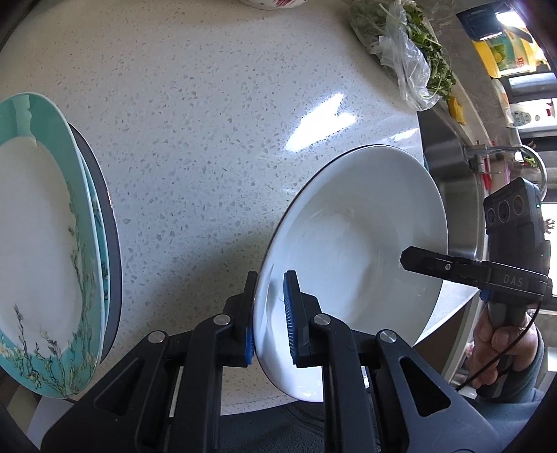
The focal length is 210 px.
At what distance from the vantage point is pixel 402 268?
163 millimetres

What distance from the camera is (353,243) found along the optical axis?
0.517 feet

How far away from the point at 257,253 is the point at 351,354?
115 millimetres

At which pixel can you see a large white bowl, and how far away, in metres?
(361, 251), 0.161 metres

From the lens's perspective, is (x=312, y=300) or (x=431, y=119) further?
(x=431, y=119)

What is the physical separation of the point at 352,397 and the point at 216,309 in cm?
13.0

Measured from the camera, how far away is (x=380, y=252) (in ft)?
0.542

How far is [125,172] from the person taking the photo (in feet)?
0.386

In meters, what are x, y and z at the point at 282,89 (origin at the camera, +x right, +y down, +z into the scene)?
(0.009, -0.125, 0.167)

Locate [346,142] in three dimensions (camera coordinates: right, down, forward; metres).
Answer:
(0.076, -0.088, 0.202)

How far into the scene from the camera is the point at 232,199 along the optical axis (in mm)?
153

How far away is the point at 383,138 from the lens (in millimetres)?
228

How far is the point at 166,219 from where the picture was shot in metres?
0.133

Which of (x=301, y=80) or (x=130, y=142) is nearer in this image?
(x=130, y=142)

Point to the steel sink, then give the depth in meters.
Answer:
(449, 174), 0.763 meters

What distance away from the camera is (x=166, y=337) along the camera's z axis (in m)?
0.064

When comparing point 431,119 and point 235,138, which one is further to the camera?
point 431,119

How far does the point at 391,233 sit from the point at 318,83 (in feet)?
0.543

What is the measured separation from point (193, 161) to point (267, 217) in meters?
0.070
